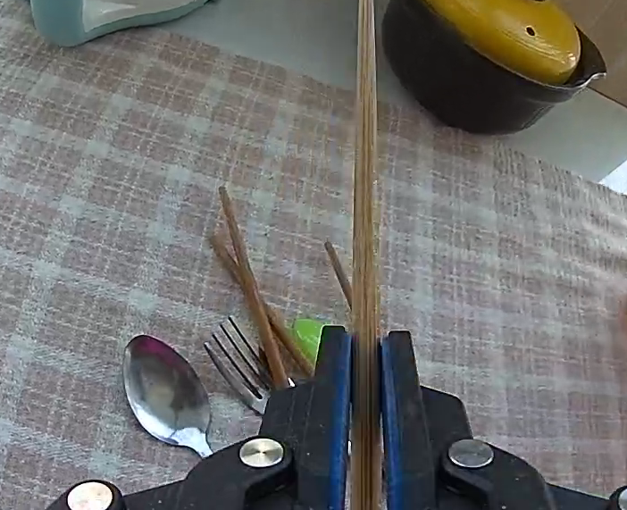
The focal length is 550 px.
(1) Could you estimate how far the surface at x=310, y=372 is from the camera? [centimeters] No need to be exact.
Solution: 26 cm
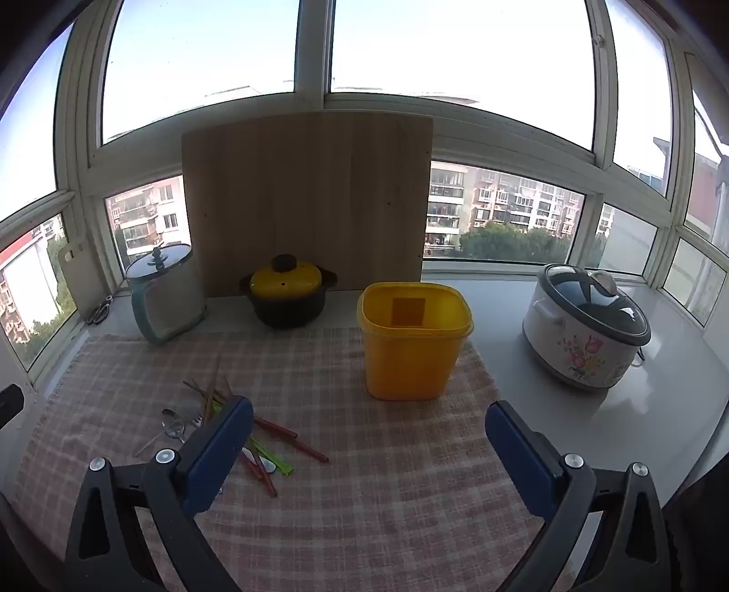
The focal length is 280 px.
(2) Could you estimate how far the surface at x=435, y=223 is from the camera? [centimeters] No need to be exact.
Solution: 72 cm
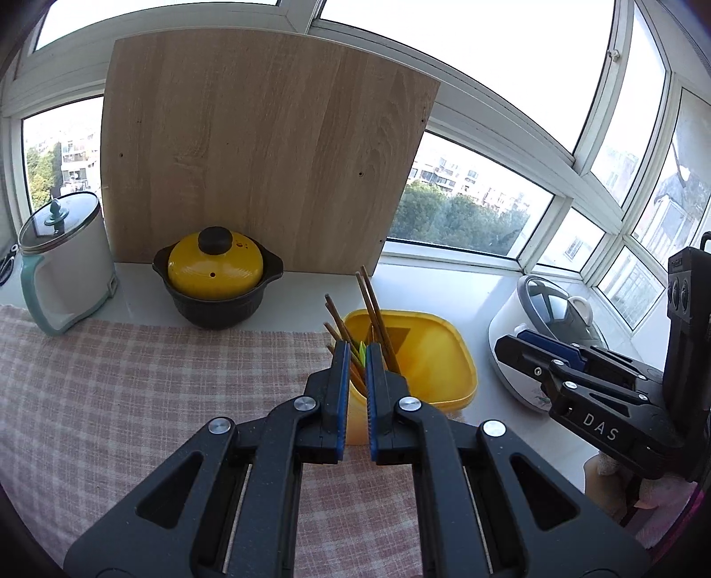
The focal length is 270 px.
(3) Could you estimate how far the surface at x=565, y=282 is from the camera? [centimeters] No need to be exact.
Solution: 102 cm
